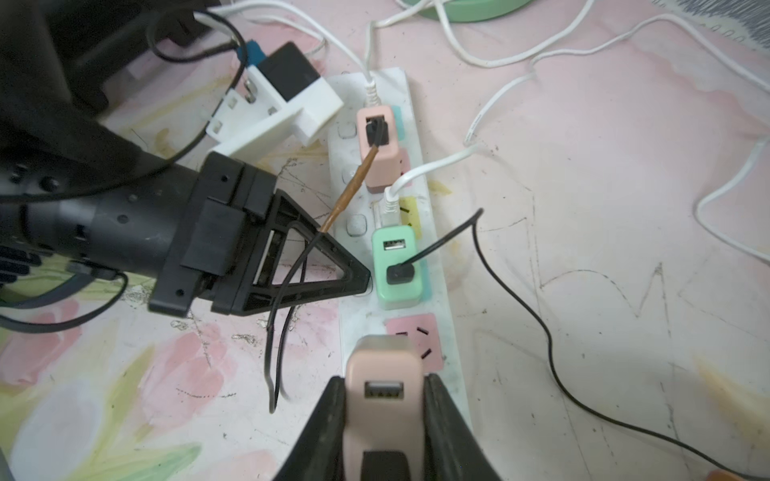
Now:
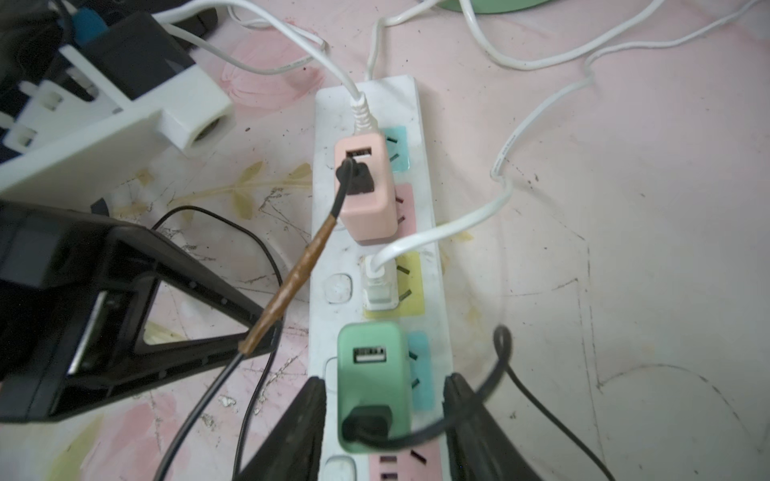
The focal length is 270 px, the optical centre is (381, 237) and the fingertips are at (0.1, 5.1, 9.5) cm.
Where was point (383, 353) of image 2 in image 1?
[402, 243]
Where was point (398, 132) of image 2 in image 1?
[393, 112]
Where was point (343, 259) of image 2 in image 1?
[359, 203]
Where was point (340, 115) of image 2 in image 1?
[346, 98]
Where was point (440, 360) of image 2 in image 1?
[434, 268]
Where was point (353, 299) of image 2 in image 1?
[368, 232]
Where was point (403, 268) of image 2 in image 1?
[404, 209]
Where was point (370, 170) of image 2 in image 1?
[388, 128]
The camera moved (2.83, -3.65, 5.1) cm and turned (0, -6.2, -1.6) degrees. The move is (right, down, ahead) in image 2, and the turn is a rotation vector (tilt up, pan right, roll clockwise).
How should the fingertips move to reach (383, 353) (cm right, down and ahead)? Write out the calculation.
In image 1: (402, 243)
Lens distortion: small
Corrected for the turn = (402, 243) rotated by (0, 6.2, 1.6) degrees = (432, 244)
Shift in y = 244 - 353 = -109 px
Pixels from centre = 244 - 237 = 7 px
Depth = (focal length * move down - pixels from centre * move ahead) / shift = (270 * (-3.65) - 7 * 5.1) / (-109) = (-985.5 - 35.7) / (-109) = -1021.2 / (-109) = 9.4 cm
Right of the camera ~ 0.1 cm
Down from the camera ~ 3.7 cm
From the fingertips = (right, down, depth) - fingertips = (0.1, 3.7, 9.4) - (0.1, 5.1, 9.5) = (0.0, -1.4, -0.1) cm
Is that point where the fingertips would close? maybe
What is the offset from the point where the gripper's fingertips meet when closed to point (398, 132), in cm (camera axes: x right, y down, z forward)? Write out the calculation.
In image 1: (393, 112)
Lens distortion: small
Corrected for the turn = (393, 112) rotated by (0, 6.2, 1.6) degrees = (426, 111)
Shift in x = 426 - 398 = 28 px
Pixels from centre = 426 - 381 = 45 px
Depth = (focal length * move right - pixels from centre * move ahead) / shift = (270 * 2.83 - 45 * 5.1) / 28 = (764.1 - 229.5) / 28 = 534.6 / 28 = 19.1 cm
Right of the camera ~ 1.2 cm
Down from the camera ~ -6.9 cm
From the fingertips = (right, down, depth) - fingertips = (1.2, -6.9, 19.1) - (0.1, 5.1, 9.5) = (1.1, -12.0, 9.6) cm
Is that point where the fingertips would close? no
